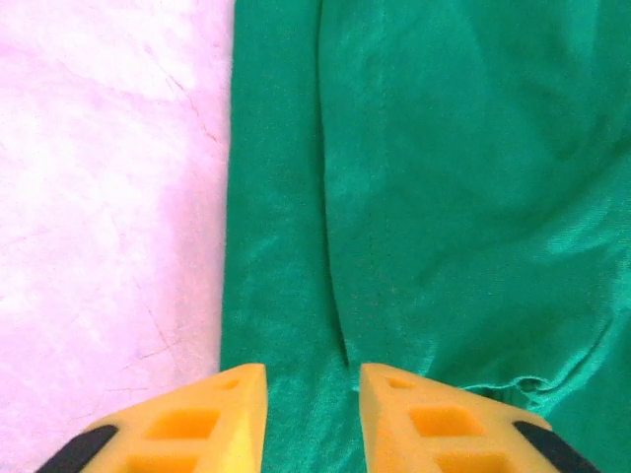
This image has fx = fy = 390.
**Question:** Which object lies further away from the lens, point (250, 131) or point (468, 80)?
**Answer:** That's point (468, 80).

**Question:** How much distance separates the camera from point (340, 127)?
**Answer:** Depth: 0.135 m.

**Question:** How much distance separates the camera from point (42, 134)?
**Answer:** Roughly 0.115 m.

**Question:** Guess how far point (184, 23) is from the lens.
**Answer:** 0.122 m from the camera.

